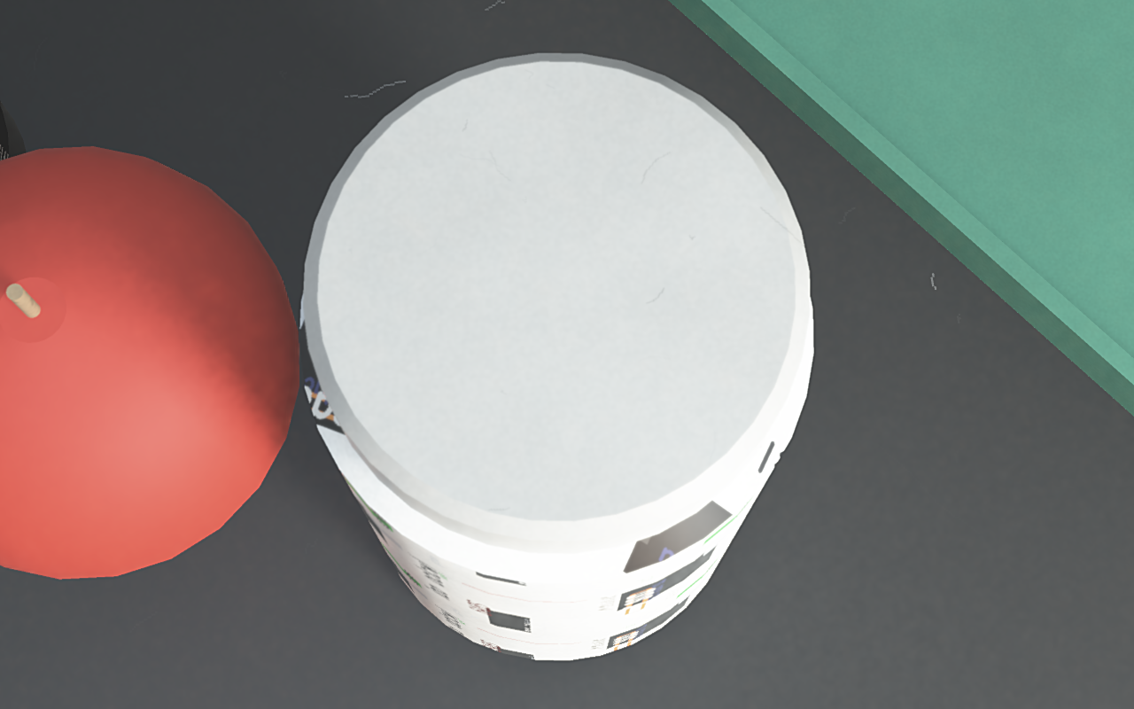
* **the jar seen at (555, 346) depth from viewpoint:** 23.6 centimetres.
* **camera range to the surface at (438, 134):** 24.2 centimetres.
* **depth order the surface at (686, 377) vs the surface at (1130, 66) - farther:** The surface at (1130, 66).
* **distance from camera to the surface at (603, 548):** 24.2 centimetres.
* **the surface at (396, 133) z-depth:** 24.2 centimetres.
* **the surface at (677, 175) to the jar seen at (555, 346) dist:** 2.6 centimetres.
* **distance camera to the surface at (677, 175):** 24.1 centimetres.
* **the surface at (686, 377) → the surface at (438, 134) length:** 4.3 centimetres.
